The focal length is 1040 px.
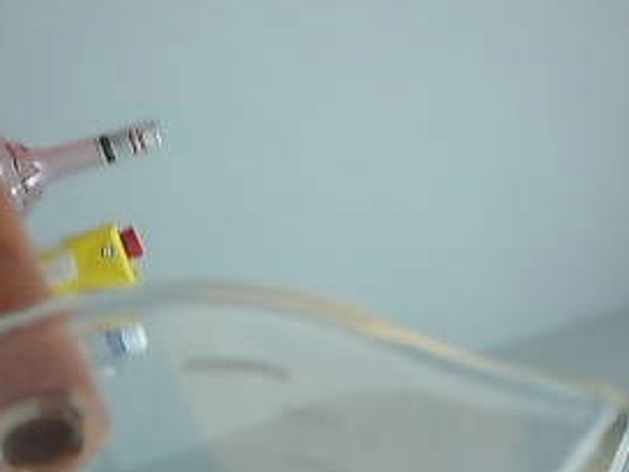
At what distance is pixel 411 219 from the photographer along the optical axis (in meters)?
2.21

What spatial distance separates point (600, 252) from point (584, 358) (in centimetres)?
24.7

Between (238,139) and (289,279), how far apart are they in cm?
35.4

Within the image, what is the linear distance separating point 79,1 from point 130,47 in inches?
4.62

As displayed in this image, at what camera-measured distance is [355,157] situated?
6.894ft

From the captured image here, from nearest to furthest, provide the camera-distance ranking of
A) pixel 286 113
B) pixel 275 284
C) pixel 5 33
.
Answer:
pixel 5 33 → pixel 286 113 → pixel 275 284

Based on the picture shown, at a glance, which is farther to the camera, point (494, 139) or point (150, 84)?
point (494, 139)

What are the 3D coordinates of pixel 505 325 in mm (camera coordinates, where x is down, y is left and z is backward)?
(210, -446, -2430)

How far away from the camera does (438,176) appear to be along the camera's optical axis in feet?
7.13

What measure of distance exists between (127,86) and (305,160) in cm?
37.9

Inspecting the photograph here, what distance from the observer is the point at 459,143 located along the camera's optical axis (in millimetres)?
2145

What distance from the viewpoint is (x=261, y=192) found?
209.0cm

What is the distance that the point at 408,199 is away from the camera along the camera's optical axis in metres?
2.18

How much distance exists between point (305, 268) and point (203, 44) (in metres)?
0.54

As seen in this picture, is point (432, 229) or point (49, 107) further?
point (432, 229)

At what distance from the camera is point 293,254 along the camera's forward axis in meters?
2.19

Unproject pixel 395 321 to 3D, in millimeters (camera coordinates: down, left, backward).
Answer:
(192, -181, -2344)

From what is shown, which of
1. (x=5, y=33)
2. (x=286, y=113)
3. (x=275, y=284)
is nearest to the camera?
(x=5, y=33)

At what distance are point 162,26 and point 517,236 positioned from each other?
0.91 metres

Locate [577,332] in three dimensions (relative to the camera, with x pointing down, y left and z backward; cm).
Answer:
(22.9, -62.1, -246.7)

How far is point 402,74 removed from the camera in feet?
6.67

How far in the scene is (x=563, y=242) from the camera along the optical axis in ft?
7.69

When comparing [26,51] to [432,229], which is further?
[432,229]
